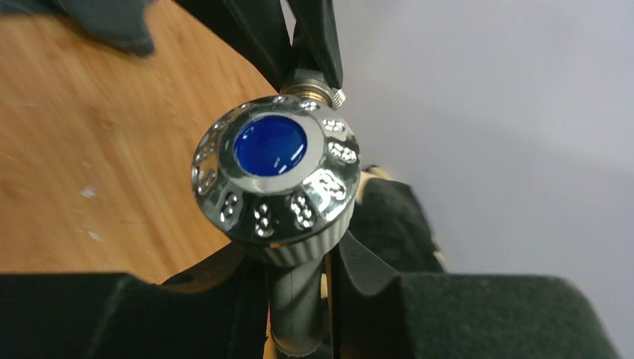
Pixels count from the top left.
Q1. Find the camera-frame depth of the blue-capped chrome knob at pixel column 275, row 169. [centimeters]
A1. Its depth is about 7.3cm.

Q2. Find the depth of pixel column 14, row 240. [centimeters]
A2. Its depth is about 24.2cm.

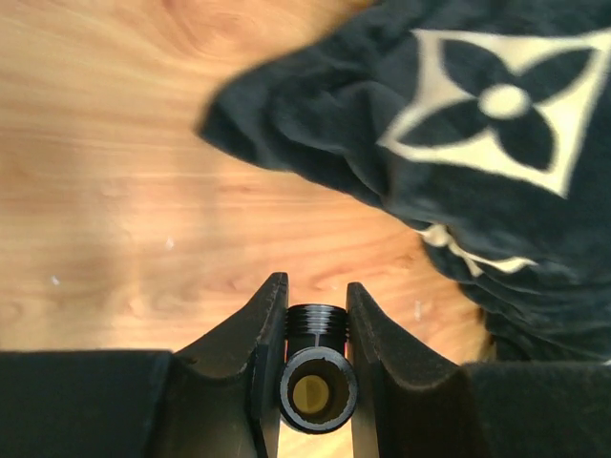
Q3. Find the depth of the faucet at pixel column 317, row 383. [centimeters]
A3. Its depth is about 11.1cm.

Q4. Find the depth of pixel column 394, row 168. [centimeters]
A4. Its depth is about 27.9cm.

